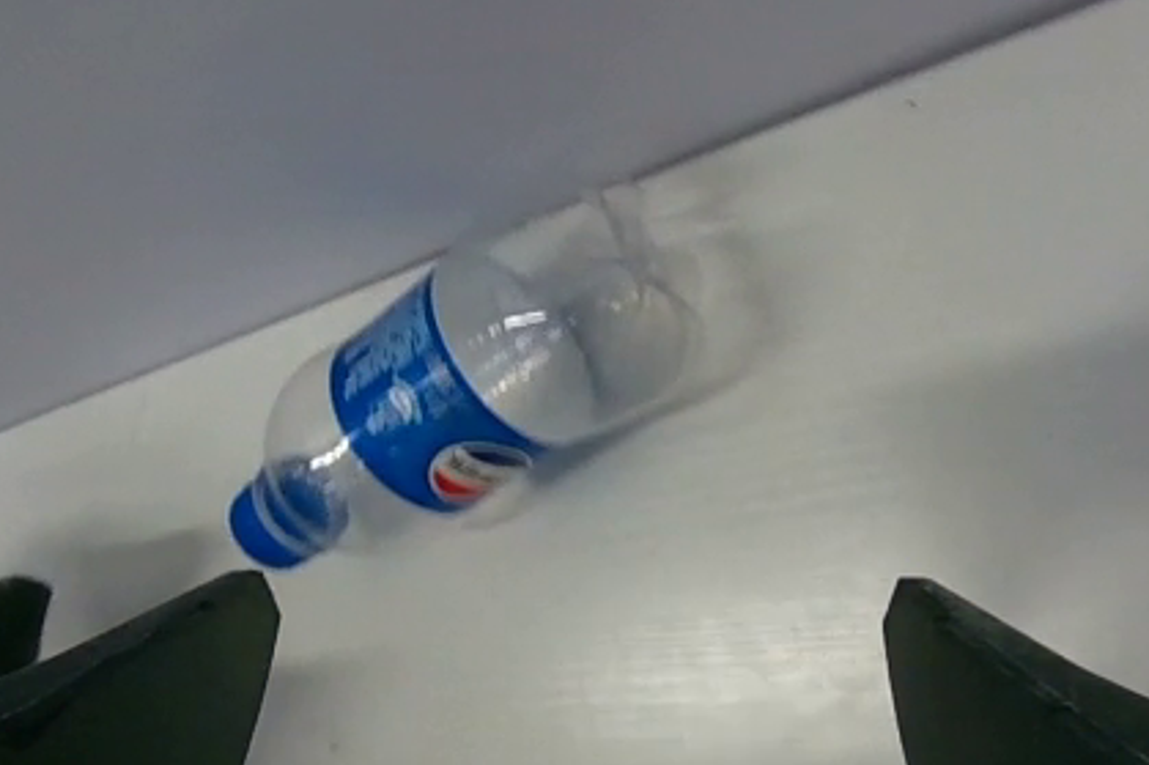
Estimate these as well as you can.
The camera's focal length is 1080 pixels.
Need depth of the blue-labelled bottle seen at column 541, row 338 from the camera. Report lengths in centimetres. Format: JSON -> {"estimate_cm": 25.9}
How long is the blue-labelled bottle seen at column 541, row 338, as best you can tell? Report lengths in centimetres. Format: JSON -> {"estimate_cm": 15.0}
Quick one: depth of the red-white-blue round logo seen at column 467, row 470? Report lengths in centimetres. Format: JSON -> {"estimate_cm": 27.4}
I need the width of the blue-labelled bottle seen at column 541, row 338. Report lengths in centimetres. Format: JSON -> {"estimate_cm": 5.4}
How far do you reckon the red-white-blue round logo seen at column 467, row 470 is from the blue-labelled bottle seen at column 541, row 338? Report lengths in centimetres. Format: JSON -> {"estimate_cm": 4.1}
